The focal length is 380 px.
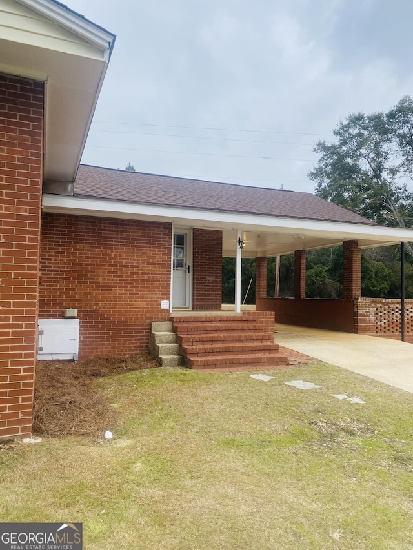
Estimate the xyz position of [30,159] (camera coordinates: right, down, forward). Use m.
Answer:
(-1.59, -1.04, 3.41)

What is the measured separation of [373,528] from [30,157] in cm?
381

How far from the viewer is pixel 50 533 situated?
2082 millimetres

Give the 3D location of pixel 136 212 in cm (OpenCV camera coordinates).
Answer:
(-133, -119, 716)

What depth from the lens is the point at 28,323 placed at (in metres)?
3.34

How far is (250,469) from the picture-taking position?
2918 mm

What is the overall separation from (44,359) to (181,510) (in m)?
5.18

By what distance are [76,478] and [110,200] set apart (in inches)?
205

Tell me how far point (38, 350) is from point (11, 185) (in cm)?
411

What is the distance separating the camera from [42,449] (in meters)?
3.12

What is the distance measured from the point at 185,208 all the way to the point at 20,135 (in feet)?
14.4

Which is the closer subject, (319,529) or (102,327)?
(319,529)

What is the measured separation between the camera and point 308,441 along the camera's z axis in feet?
11.5

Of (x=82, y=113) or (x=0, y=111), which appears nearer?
(x=0, y=111)

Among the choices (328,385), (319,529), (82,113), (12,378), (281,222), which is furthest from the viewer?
(281,222)

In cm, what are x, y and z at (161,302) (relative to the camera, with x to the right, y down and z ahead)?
(-94, 57, 782)

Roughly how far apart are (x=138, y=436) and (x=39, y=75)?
11.1ft

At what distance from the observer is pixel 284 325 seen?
14.6m

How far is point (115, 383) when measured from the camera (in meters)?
5.48

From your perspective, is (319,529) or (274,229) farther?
(274,229)

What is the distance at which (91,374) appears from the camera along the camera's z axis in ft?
20.0

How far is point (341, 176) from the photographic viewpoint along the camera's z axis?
2925 cm

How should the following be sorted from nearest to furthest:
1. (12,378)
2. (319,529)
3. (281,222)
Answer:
(319,529) → (12,378) → (281,222)
